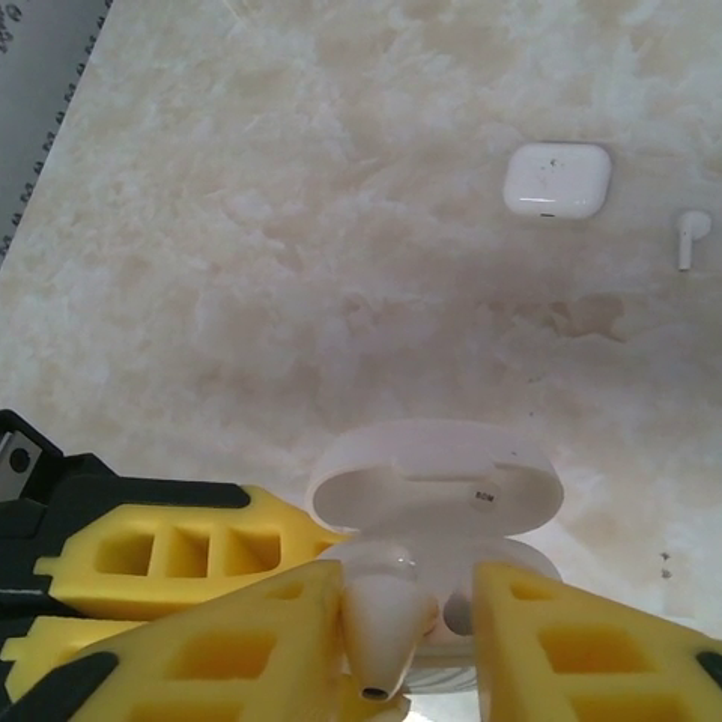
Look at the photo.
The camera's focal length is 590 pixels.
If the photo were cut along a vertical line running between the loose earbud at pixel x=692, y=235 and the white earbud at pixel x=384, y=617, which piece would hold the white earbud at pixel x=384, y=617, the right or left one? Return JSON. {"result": "left"}
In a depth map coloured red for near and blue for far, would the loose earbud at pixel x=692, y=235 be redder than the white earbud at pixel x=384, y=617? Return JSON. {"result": "no"}
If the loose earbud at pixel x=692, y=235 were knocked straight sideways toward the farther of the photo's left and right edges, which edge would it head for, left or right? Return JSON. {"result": "left"}
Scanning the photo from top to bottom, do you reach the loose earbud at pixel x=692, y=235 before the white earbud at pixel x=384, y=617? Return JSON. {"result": "yes"}
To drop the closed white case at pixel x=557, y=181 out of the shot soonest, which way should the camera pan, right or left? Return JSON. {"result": "left"}
